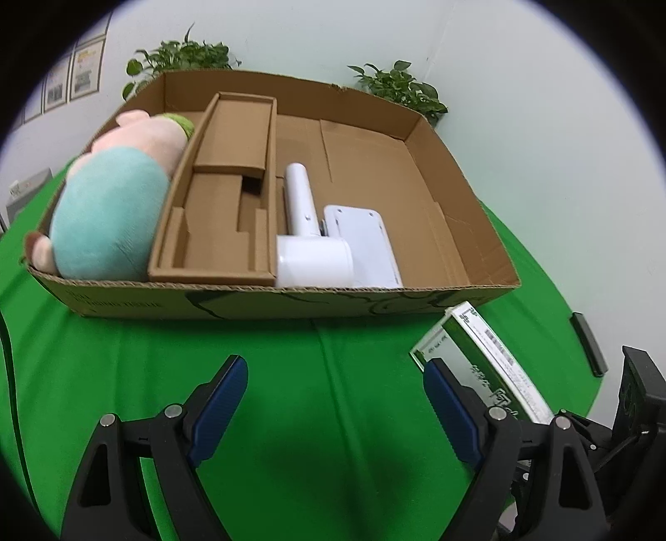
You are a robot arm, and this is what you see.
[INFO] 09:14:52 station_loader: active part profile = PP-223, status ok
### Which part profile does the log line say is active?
PP-223

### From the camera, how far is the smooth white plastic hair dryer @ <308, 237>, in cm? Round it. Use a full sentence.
Judging by eye, the smooth white plastic hair dryer @ <308, 237> is 20 cm from the camera.

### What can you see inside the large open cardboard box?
It holds a plush toy, a brown cardboard insert, a white hair dryer-shaped object and a flat white rounded item.

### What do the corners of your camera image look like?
Dark and rounded off, especially at the top.

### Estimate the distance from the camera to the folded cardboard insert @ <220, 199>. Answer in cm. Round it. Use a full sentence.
Looking through the camera, the folded cardboard insert @ <220, 199> is about 20 cm away.

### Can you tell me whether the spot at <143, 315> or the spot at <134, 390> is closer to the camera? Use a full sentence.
Of the spot at <143, 315> and the spot at <134, 390>, the shallower in depth is the spot at <134, 390>.

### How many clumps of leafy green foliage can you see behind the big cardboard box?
I can see two clumps of leafy foliage behind the box.

